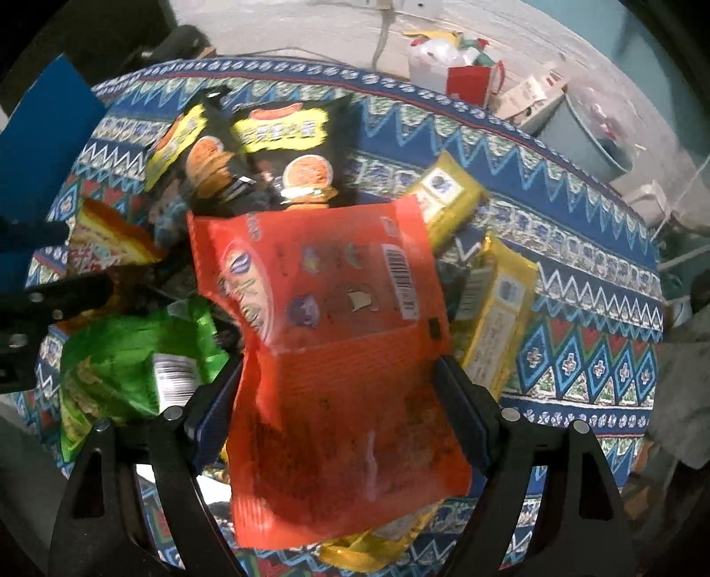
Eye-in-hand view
Of pixel (467, 164) and pixel (456, 420), the one sitting further away is pixel (467, 164).
The distance between the lens and pixel (258, 360) is 9.2 cm.
The estimated depth of pixel (498, 101) from the camera is 48.8 cm.
A straight line from pixel (321, 227) to pixel (456, 420) would be 8.7 cm long.
As for pixel (472, 495) and pixel (321, 227), the farther away is pixel (472, 495).
In camera coordinates, pixel (302, 274) has a depth of 9.9 cm.
